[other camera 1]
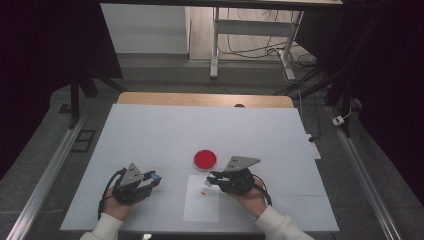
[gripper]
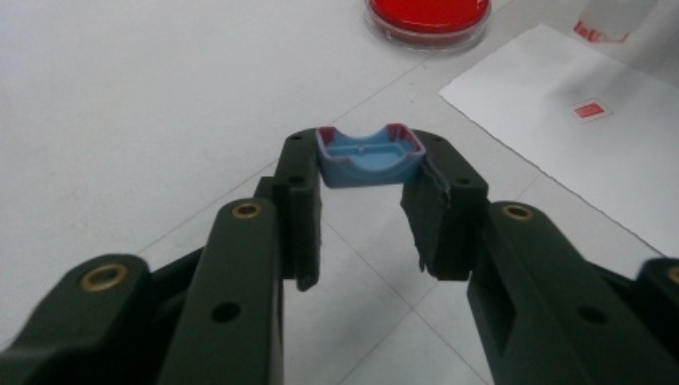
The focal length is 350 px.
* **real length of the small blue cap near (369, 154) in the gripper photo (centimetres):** 2.5
